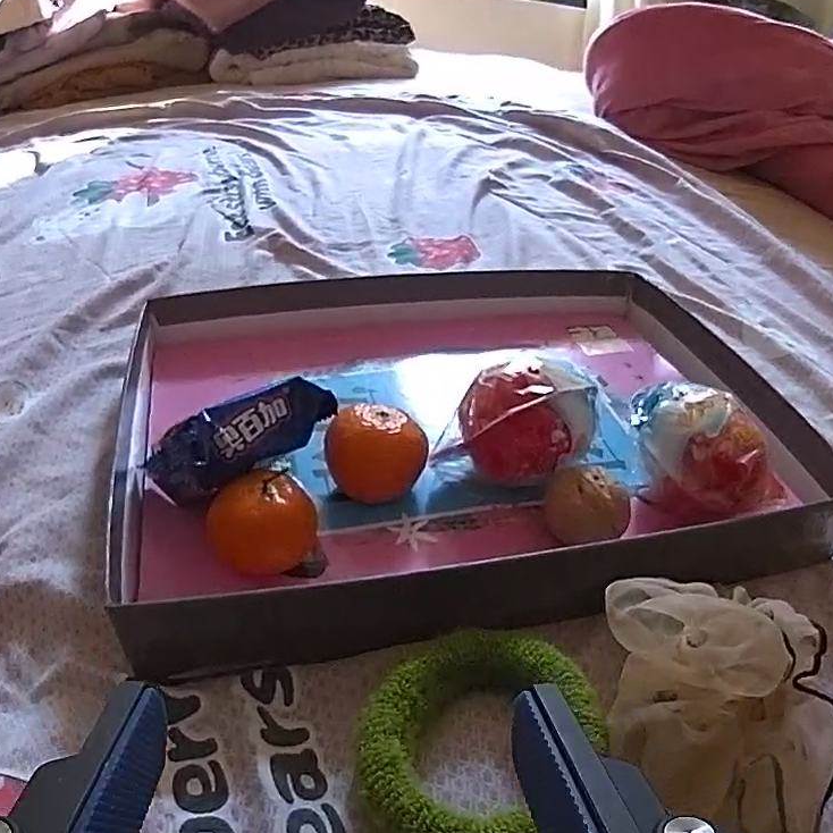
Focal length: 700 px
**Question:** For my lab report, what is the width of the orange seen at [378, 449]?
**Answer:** 4.0 centimetres.

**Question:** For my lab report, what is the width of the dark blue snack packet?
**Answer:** 2.5 centimetres.

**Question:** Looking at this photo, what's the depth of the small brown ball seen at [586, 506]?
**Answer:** 24.4 centimetres.

